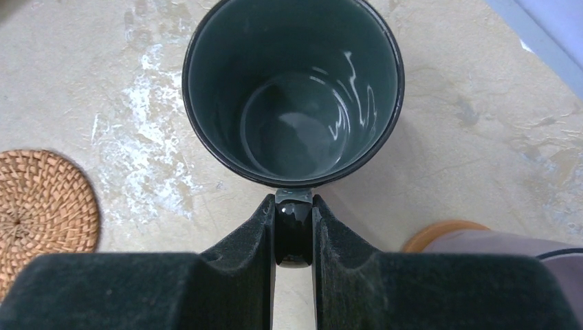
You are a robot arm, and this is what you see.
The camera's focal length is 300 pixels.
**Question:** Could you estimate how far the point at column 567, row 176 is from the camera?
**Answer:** 214 mm

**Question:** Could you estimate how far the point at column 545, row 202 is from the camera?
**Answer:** 213 mm

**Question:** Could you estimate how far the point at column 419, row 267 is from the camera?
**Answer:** 34 mm

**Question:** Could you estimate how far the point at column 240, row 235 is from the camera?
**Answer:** 92 mm

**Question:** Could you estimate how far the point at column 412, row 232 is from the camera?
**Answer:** 212 mm

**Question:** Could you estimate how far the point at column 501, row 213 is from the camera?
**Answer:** 213 mm

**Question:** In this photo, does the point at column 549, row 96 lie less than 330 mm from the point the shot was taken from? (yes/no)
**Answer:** yes

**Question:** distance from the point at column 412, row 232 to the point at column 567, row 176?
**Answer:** 121 mm

